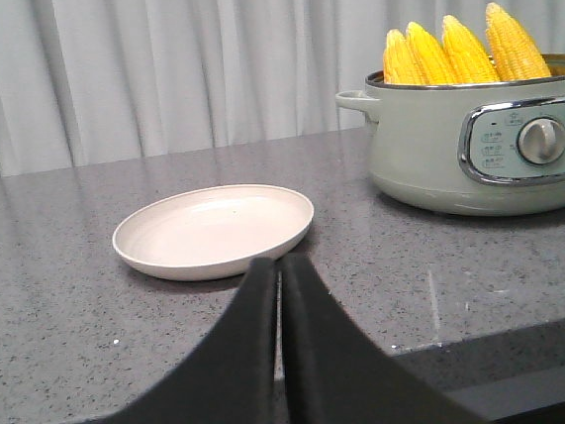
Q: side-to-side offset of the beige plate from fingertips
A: left by 0.060 m
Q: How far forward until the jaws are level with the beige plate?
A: 0.360 m
